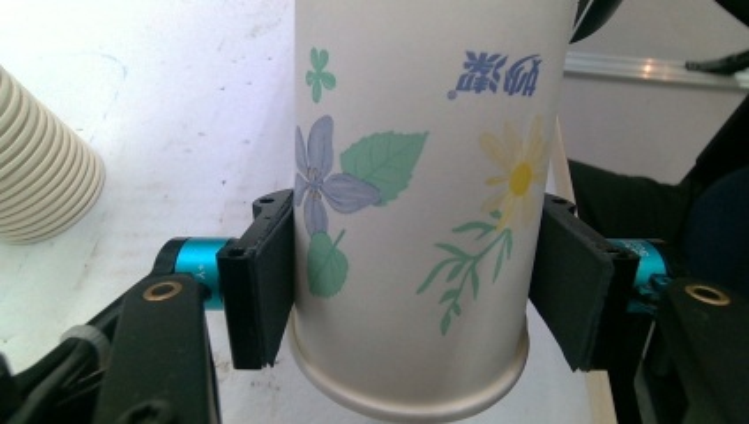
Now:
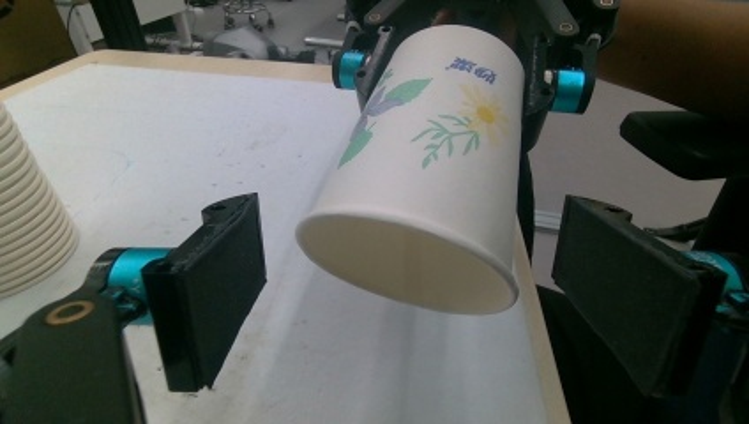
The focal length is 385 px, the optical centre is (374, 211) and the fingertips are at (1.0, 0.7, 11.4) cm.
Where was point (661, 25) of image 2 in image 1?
out of view
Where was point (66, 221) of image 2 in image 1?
[86, 153]
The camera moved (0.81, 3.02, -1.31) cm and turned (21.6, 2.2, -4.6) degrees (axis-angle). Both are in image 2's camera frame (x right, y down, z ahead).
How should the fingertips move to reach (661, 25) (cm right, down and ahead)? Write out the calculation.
Match in image 1: out of view, so can't triangulate
Depth by eye: about 25.5 cm
Right of the camera: about 19.2 cm
Down from the camera: about -12.5 cm
From the fingertips = (right, down, depth) - fingertips = (19.2, -12.5, 25.5) - (1.0, 0.7, 11.4) = (18.2, -13.2, 14.1) cm
If I closed now, would that point be between the fingertips? no
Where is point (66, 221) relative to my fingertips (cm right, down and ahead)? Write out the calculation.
Match in image 1: (86, 153)
Lens distortion: small
Without the rotation = (86, 153) rotated by (-21.6, -2.2, 4.6) degrees = (61, 276)
Shift in y = 276 - 221 = 55 px
Pixels from centre = 276 - 211 = 65 px
Depth = (focal length * move down - pixels from centre * move ahead) / shift = (385 * 3.02 - 65 * (-1.31)) / 55 = (1162.7 - (-85.15)) / 55 = 1247.85 / 55 = 22.7 cm
Right of the camera: about -18.4 cm
Down from the camera: about 0.6 cm
From the fingertips = (right, down, depth) - fingertips = (-18.4, 0.6, 22.7) - (1.0, 0.7, 11.4) = (-19.4, -0.1, 11.3) cm
If I closed now, would that point be between the fingertips? no
